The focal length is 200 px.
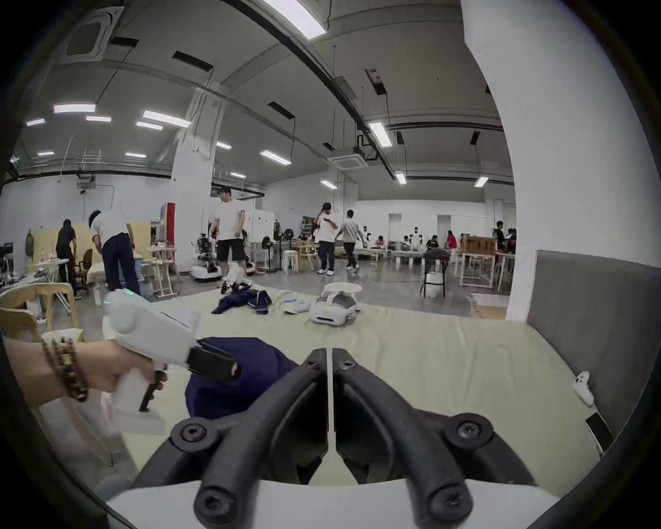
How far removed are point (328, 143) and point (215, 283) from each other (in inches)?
250.93

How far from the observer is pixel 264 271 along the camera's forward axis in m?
4.641

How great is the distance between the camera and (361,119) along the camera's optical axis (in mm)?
3581

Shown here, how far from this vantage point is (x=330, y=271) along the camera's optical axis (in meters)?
4.723

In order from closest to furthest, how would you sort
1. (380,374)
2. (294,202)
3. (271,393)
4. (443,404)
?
(271,393), (443,404), (380,374), (294,202)

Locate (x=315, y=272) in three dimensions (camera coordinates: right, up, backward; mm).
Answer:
(-390, -182, -4981)

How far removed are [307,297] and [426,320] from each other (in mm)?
695

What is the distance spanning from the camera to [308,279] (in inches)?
162.43

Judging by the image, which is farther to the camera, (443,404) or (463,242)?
(463,242)

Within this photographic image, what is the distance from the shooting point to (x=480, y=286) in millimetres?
3267

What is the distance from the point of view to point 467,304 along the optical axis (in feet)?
7.659

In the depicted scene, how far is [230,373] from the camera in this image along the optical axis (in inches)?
8.28

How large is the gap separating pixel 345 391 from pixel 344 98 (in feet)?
14.141

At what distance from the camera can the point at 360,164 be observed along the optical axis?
5.470m

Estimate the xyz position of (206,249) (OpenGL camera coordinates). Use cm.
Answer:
(-241.8, 30.3, -331.0)

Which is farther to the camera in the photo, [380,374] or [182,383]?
[380,374]

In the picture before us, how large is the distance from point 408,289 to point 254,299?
3.017 meters

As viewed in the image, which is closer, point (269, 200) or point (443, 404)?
point (443, 404)

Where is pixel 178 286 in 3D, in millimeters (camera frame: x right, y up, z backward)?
(-2700, -378, -2798)

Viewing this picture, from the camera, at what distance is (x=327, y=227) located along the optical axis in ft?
15.364

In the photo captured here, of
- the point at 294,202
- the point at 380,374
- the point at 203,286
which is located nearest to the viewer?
the point at 380,374

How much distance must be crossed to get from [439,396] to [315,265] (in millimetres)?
5278

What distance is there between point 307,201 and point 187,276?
224.10 inches
